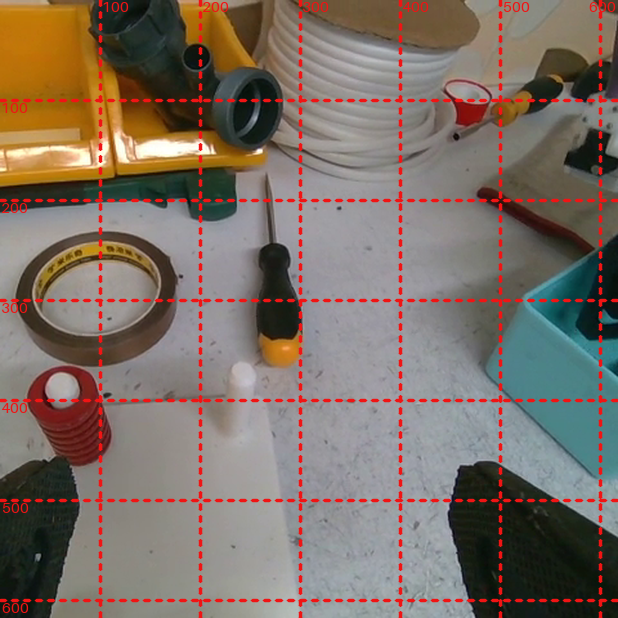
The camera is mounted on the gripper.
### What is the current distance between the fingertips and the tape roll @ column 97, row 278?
286 mm

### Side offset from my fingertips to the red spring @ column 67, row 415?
88 mm to the left

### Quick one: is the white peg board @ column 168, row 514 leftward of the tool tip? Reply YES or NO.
YES

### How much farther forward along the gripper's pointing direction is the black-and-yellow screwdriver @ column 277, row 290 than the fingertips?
231 mm

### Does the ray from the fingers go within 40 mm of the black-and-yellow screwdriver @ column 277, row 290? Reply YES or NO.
NO

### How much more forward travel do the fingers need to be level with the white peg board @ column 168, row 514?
106 mm

